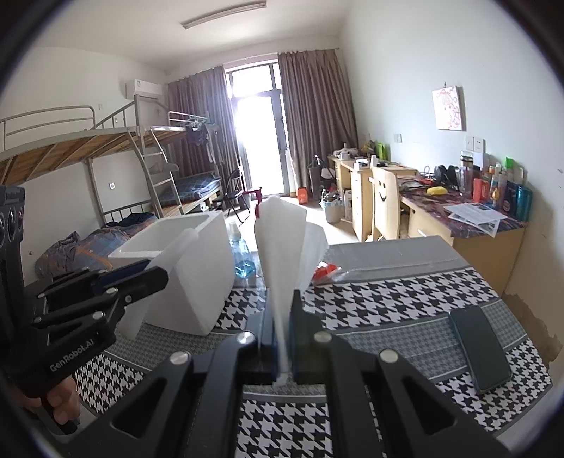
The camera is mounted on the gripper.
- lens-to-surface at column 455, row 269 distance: 37 centimetres
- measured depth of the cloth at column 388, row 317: 31 centimetres
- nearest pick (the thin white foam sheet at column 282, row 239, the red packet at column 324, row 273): the thin white foam sheet
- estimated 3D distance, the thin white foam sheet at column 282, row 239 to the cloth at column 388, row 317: 28 centimetres
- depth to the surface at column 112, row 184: 216 centimetres
